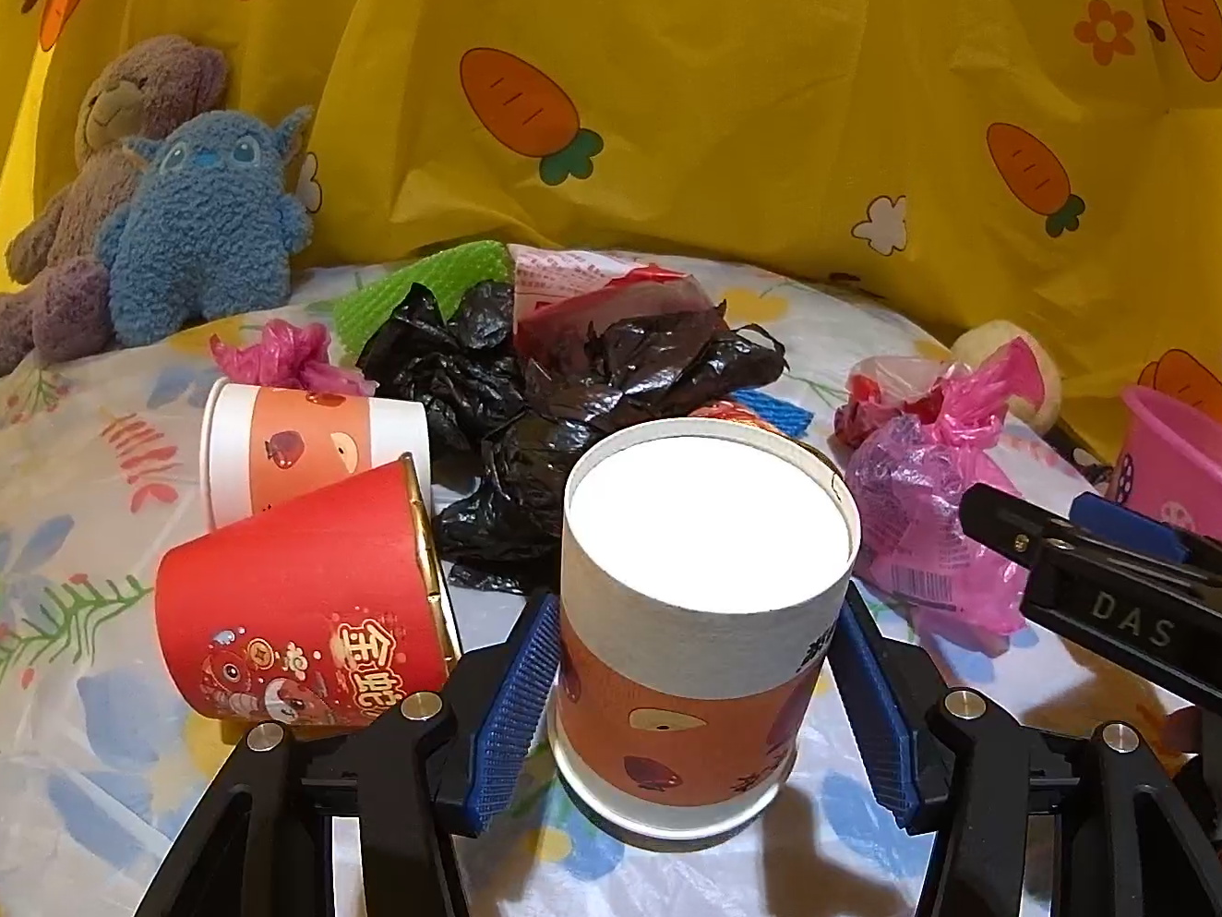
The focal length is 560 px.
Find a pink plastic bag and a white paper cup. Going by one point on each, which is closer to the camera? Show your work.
Pink plastic bag: at (913, 468), depth ≈ 20.0 cm
White paper cup: at (708, 539), depth ≈ 9.4 cm
Comparison: 9.4 < 20.0
Closer to the camera: white paper cup
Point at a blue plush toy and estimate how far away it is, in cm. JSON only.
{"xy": [236, 247], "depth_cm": 29.3}
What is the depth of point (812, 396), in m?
0.37
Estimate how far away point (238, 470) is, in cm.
13.0
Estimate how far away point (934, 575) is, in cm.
19.5
